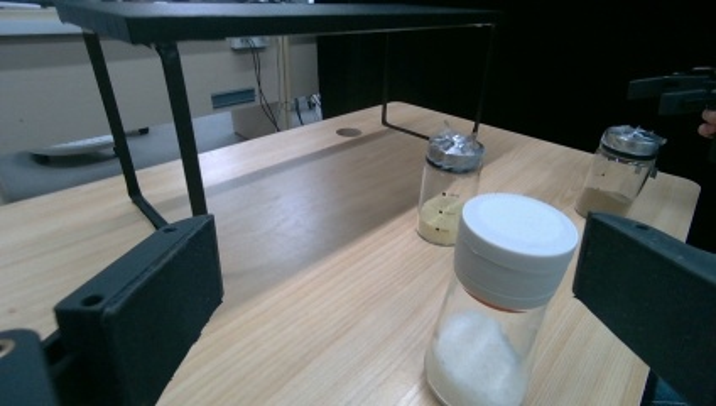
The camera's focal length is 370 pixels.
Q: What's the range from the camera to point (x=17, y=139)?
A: Roughly 1.26 m.
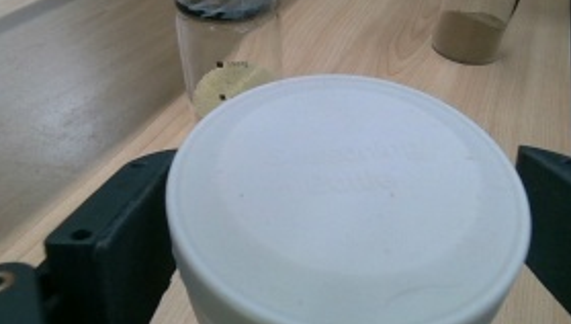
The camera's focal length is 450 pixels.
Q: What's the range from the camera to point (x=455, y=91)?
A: Roughly 0.37 m.
